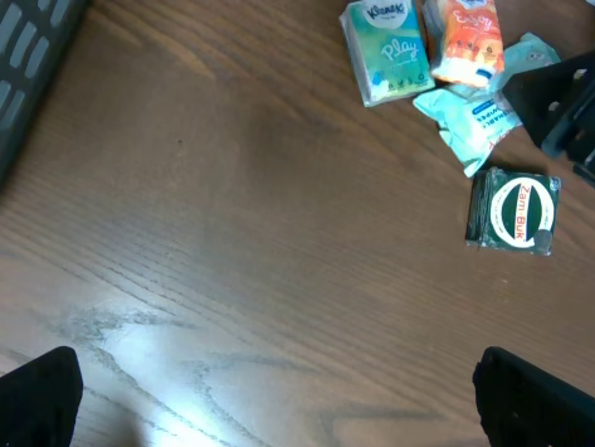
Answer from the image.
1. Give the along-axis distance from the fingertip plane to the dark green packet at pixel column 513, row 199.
Around 22.9 cm to go.
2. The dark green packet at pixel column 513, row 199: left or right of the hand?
Right.
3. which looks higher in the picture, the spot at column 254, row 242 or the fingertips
In the picture, the spot at column 254, row 242 appears higher than the fingertips.
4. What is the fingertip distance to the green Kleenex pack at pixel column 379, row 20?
About 28.7 cm.
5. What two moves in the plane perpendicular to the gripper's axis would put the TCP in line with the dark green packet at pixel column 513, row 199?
Go 19.0 cm to the right and 5.0 cm down.
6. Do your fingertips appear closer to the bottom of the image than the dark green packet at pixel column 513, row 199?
Yes.
